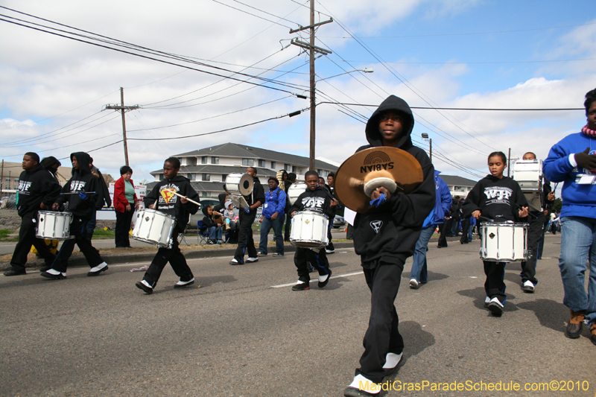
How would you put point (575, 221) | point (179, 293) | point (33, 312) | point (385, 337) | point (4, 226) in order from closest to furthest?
1. point (385, 337)
2. point (575, 221)
3. point (33, 312)
4. point (179, 293)
5. point (4, 226)

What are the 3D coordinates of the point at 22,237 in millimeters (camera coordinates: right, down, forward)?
(-4783, 686, 7188)

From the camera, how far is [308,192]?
274 inches

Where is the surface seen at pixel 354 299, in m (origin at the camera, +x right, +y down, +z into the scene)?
(0.82, 1.46, 6.00)

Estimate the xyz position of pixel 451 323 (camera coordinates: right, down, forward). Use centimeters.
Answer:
(177, 144, 477)

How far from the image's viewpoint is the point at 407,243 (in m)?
2.99

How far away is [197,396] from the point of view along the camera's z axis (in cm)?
283

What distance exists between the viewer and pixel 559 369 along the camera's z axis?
3.46m

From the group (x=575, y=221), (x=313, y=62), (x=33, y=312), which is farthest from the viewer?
(x=313, y=62)

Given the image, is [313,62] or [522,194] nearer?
[522,194]

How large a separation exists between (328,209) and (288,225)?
5.97 metres

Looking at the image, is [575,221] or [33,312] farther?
[33,312]

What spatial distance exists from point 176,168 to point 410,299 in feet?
13.3

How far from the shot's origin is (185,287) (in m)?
6.65

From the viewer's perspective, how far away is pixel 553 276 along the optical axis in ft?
28.3

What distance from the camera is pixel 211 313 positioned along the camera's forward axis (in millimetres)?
5008

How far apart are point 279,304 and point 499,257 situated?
2.87 meters

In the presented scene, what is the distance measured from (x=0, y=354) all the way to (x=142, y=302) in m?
2.01

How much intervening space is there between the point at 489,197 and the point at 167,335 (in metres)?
4.35

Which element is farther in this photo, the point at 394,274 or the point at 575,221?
the point at 575,221

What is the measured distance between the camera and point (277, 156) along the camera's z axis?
225 feet

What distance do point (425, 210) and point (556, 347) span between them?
2366mm

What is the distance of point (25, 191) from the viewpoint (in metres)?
7.41
